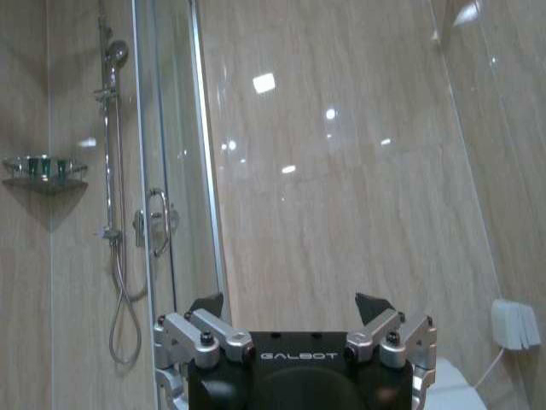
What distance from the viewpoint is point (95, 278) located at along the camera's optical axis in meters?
1.294

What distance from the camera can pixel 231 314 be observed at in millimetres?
1187

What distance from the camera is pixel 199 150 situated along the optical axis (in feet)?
4.205

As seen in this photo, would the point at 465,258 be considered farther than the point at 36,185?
No

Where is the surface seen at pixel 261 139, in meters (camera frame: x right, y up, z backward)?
(-0.064, 0.240, -1.272)

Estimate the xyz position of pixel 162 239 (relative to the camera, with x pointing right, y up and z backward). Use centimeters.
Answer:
(-34.2, -6.9, -83.7)

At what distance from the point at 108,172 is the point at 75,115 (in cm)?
34.1

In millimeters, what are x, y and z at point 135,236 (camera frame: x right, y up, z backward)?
(-659, -95, -1295)

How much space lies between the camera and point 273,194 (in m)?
1.234

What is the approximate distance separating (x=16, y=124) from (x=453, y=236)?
1.968 meters

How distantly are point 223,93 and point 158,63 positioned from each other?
1.383 ft

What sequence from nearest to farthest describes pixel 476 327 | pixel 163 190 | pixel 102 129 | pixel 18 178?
pixel 163 190, pixel 476 327, pixel 18 178, pixel 102 129

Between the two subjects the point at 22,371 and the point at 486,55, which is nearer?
the point at 486,55

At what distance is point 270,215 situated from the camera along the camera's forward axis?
122.4 cm

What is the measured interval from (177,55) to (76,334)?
3.470 ft

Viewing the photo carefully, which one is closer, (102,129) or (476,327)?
(476,327)

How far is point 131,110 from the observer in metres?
1.389

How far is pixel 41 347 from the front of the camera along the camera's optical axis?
4.069 ft

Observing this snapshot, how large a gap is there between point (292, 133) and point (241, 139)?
0.234 meters

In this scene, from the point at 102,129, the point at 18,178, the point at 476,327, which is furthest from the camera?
the point at 102,129

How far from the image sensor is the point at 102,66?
140.5cm

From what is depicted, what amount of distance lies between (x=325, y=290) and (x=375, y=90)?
0.692 meters

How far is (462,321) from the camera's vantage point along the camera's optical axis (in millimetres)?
1056
